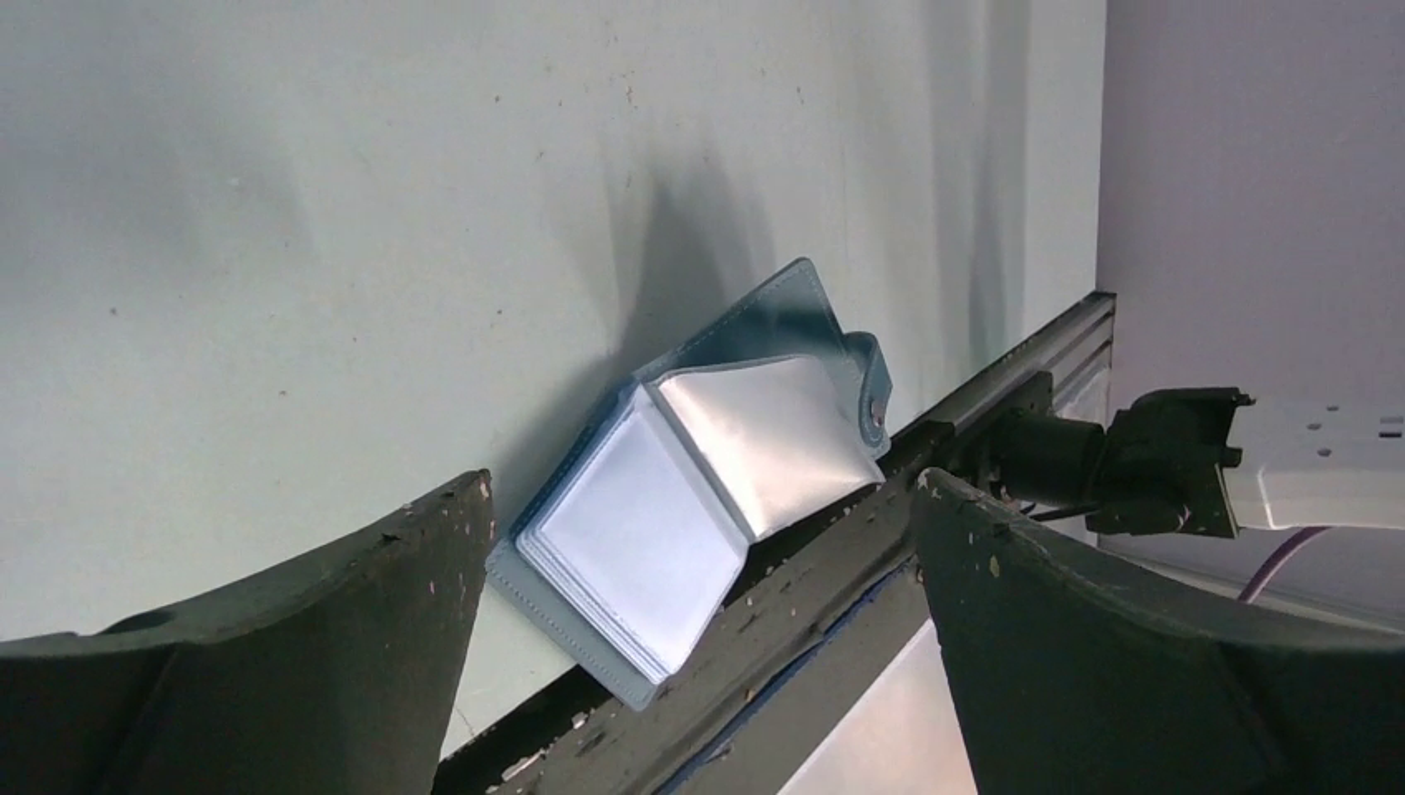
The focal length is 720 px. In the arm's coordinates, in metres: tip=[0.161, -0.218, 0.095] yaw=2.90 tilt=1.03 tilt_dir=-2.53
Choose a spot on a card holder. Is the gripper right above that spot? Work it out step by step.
Card holder: pixel (739, 434)
Where the gripper would land: (472, 430)
Gap right in the image ≈ 0.096 m
Gap up in the image ≈ -0.014 m
Image right, in the arm's axes = (cos(yaw), sin(yaw)) = (cos(2.90), sin(2.90)) = (-0.971, 0.239)
Image up, in the arm's axes = (-sin(yaw), cos(yaw)) = (-0.239, -0.971)
Move = gap right × image right + gap up × image up = 0.096 × (-0.971, 0.239) + (-0.014) × (-0.239, -0.971) = (-0.090, 0.037) m
Goal = tip + move = (0.161, -0.218) + (-0.090, 0.037) = (0.071, -0.181) m
Length of the move = √((-0.090)² + 0.037²) = 0.097 m
Lined up (within 0.02 m)? 0.097 ≥ 0.02, so no
